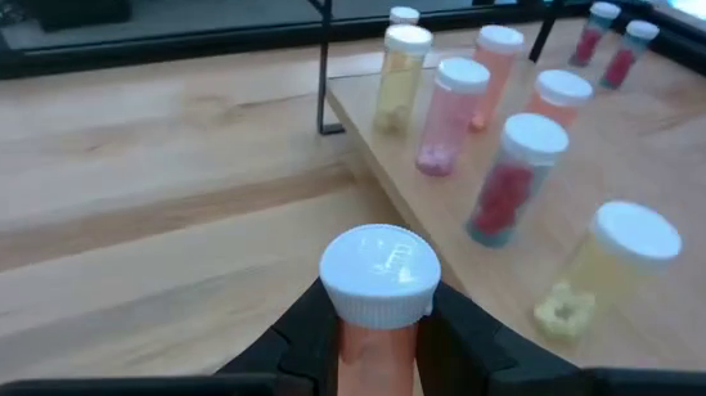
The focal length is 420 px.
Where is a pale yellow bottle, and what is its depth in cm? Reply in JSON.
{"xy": [629, 248], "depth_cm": 13.1}
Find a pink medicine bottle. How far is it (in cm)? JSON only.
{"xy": [381, 270], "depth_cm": 8.7}
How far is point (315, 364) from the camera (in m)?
0.065
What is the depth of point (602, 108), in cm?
40.5
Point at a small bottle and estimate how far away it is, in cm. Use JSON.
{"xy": [535, 136], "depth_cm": 17.0}
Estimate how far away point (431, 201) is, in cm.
23.1
